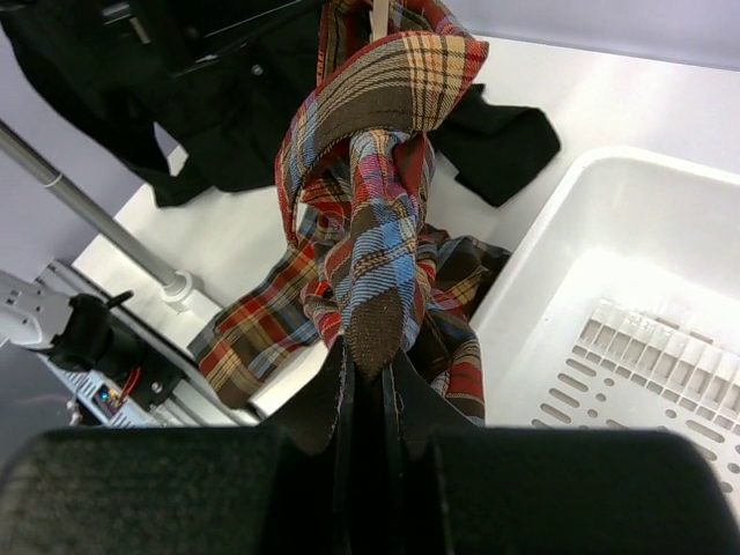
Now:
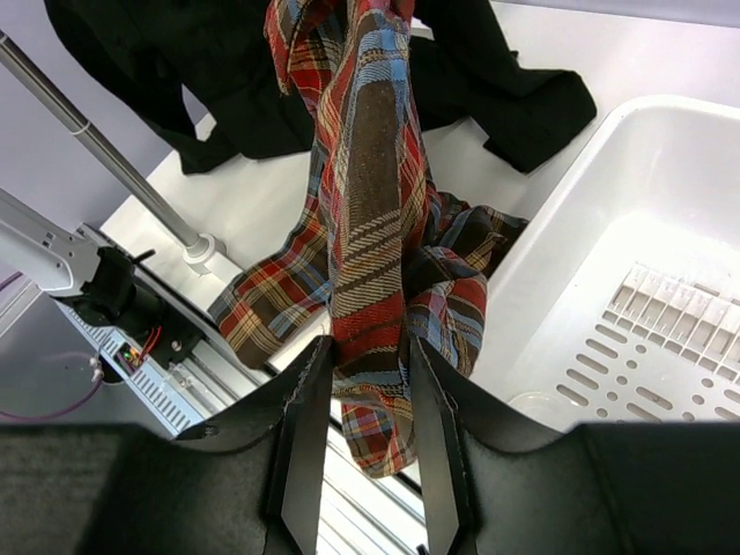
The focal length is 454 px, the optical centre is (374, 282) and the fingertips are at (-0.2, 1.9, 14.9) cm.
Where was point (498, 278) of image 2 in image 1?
[481, 316]
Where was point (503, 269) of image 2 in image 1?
[485, 308]
